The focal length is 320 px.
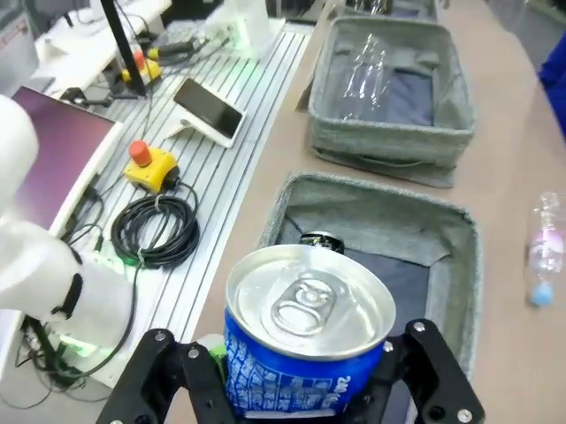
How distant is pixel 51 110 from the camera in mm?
587

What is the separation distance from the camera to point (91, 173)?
56.1cm

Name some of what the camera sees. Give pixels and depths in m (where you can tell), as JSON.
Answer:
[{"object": "blue-and-white can", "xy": [306, 340]}, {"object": "Can basket", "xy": [461, 265], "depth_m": 0.322}, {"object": "table", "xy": [503, 168], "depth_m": 0.440}]

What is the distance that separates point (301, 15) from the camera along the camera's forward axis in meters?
1.930

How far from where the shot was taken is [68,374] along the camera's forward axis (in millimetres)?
411

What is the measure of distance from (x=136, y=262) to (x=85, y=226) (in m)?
0.166

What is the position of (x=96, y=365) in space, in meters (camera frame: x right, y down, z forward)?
(-0.311, 0.245, 0.429)

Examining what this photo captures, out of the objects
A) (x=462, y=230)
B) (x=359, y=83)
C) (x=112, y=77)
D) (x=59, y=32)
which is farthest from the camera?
(x=59, y=32)

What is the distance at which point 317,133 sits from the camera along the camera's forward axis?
0.407 meters

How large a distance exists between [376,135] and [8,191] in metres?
0.409

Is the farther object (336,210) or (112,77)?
(112,77)

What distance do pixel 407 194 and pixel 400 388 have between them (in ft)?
0.691

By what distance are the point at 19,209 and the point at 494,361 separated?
83.2 cm

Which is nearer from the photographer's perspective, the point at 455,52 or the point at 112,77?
the point at 455,52

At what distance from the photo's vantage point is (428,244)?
364mm

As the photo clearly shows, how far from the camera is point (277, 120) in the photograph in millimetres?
496

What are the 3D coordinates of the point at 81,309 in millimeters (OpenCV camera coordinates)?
(-275, 125, 363)

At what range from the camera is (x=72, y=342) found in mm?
414
